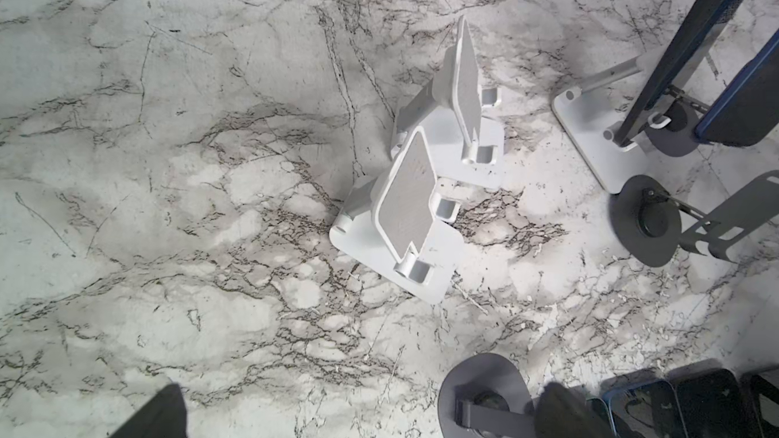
the round-based grey stand at 498,391 height off gripper centerline, wrist view: Up: 0.6 centimetres.
the white stand at 391,228 axial distance ahead of gripper: 13.7 centimetres.
the round-based grey stand at 498,391 sideways distance from gripper: Right: 3.4 centimetres.
side shift to align with the white stand at 391,228: Right: 2.2 centimetres.
